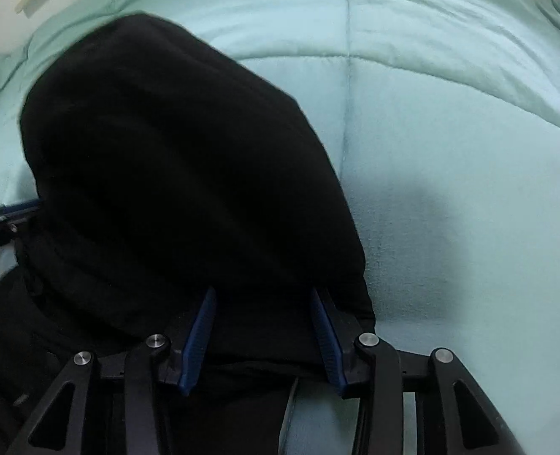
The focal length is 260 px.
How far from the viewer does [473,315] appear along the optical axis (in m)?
0.085

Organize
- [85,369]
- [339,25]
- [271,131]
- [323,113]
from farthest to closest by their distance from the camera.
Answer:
[339,25] > [323,113] > [271,131] > [85,369]

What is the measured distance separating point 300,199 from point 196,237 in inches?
1.66

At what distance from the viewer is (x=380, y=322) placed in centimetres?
9.7

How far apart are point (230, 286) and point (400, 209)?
8.1 cm

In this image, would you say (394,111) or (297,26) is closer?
(394,111)

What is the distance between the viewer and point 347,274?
10.2cm

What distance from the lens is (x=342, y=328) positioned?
8.3 centimetres

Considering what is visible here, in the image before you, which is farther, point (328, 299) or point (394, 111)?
point (394, 111)

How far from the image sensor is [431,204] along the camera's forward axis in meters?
0.104

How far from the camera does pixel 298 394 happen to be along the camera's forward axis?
0.096m

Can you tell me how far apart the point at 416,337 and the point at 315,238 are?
0.197 feet

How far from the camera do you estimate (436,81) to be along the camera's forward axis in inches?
4.87

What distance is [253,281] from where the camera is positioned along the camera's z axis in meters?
0.104

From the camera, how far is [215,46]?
16.4 cm

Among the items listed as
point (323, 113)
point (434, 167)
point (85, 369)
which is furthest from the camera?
point (323, 113)

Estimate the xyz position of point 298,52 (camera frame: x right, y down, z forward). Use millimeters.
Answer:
(15, -120, 148)

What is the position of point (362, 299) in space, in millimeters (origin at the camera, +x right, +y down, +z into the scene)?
(35, 30, 101)

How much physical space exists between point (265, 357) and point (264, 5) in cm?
27.2

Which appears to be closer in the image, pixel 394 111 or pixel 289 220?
pixel 289 220

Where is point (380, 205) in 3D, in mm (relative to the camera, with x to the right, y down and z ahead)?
(45, -10, 109)

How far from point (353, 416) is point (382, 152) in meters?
0.124

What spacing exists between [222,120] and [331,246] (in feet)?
0.202
